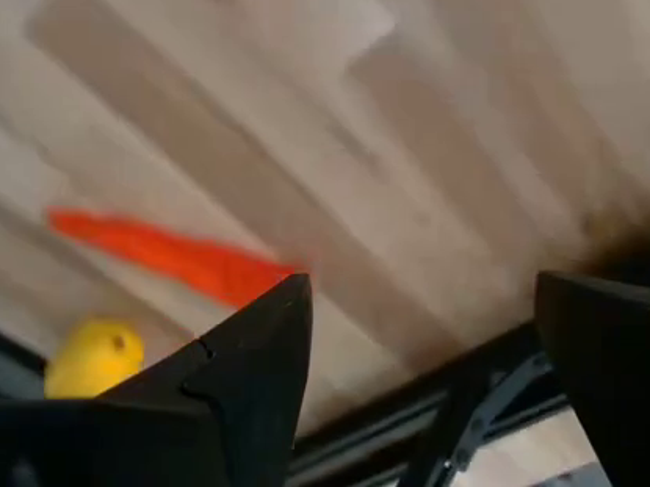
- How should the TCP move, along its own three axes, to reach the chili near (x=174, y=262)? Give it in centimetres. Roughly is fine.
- In the gripper frame, the offset from the fingertips to the chili near (x=174, y=262) is 13cm left, 8cm down and 17cm forward.
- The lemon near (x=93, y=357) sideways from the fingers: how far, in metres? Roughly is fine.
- The lateral move that lines the hand up with the lemon near (x=93, y=357) is 0.17m left.
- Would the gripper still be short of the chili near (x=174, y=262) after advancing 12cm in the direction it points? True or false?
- True.
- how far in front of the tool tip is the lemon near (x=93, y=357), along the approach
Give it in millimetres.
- The forward distance from the fingertips along the gripper's pointing direction to the lemon near (x=93, y=357) is 144mm.
